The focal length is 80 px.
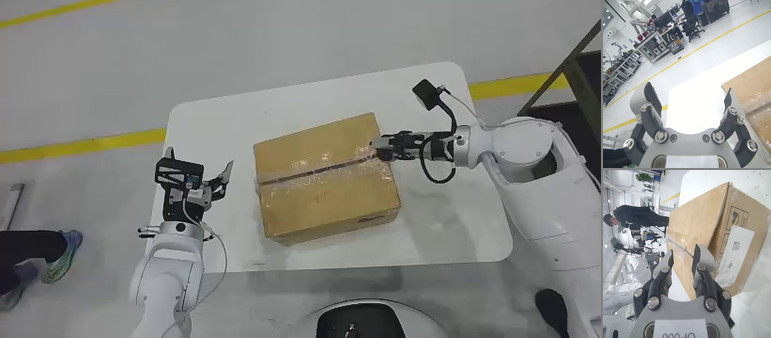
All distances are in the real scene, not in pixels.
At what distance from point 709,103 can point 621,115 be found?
2849 millimetres

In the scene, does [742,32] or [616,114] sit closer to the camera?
[742,32]

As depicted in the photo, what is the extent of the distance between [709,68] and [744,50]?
2.212ft

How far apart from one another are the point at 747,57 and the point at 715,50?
4.576 ft

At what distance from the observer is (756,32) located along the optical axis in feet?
4.515

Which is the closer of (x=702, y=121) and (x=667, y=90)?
(x=702, y=121)

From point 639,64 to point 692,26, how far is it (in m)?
4.011

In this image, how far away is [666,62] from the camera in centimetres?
275.5

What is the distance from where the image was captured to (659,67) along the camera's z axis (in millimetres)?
2817

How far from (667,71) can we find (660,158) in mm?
2366

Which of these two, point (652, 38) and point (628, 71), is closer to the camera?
point (652, 38)

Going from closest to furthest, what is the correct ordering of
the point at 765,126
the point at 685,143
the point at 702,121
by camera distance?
the point at 685,143
the point at 765,126
the point at 702,121

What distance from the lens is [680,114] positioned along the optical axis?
1.564 ft

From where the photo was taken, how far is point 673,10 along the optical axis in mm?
3954

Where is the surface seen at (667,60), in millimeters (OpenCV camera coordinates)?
(-724, -847, 2815)

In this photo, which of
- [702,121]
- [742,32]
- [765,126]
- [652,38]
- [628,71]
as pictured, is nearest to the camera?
[765,126]

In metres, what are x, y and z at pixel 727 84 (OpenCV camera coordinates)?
(0.137, 0.000, 0.247)

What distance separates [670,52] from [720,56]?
86.96 inches

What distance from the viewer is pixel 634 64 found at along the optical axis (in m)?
4.566

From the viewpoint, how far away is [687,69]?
1813 millimetres

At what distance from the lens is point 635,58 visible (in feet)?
16.767

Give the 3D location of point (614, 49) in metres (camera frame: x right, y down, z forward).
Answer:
(-5.256, -2.441, 5.327)

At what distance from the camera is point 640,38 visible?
3019 millimetres
